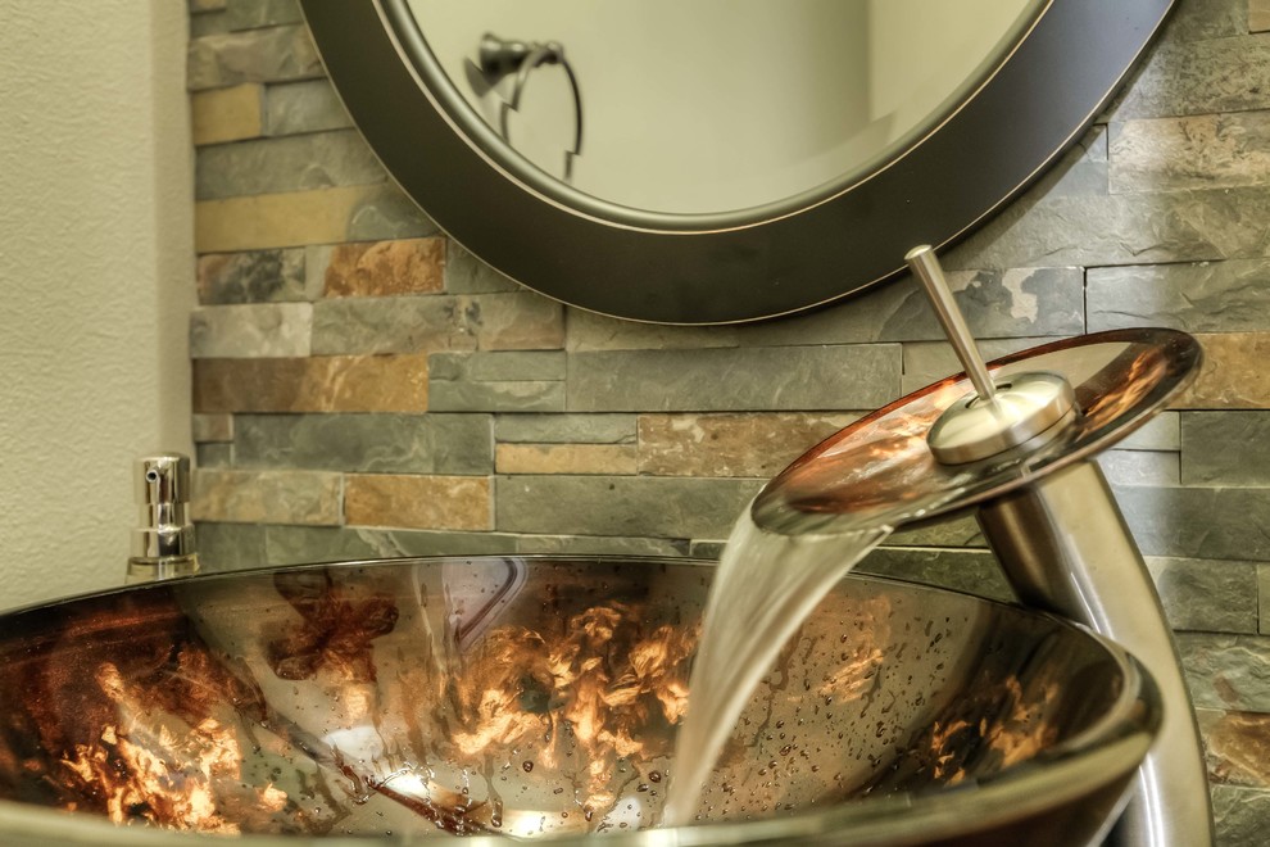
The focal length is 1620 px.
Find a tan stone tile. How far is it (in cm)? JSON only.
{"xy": [312, 385], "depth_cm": 90.9}
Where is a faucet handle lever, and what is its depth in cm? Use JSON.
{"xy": [951, 318], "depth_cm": 62.6}
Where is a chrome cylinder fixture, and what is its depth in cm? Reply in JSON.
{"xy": [162, 520], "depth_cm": 78.5}
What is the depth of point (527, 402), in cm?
85.4
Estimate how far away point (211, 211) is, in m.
0.936
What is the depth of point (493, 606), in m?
0.724
